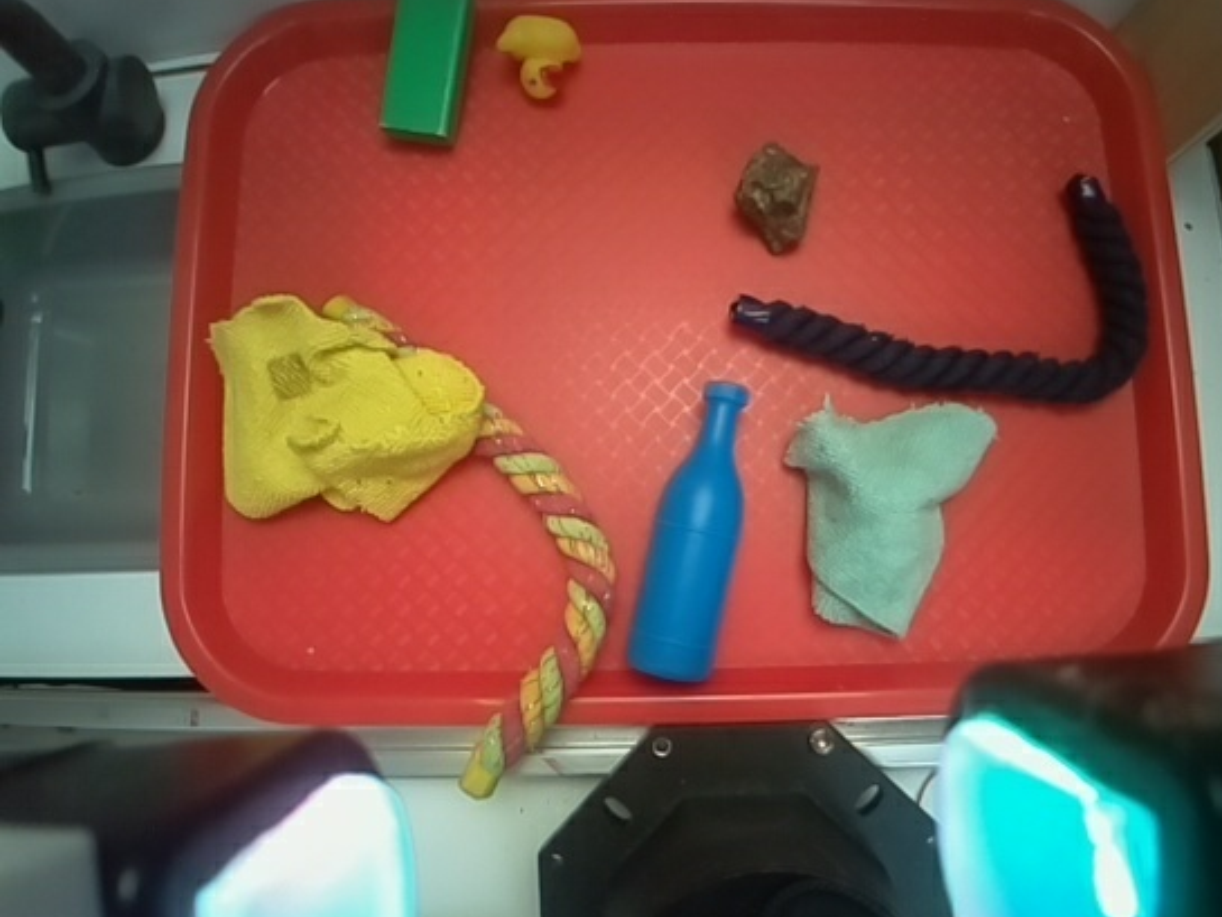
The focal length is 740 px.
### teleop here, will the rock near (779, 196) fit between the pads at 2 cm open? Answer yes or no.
no

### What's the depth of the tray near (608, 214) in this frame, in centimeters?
The photo places the tray near (608, 214) at a depth of 31.4 cm.

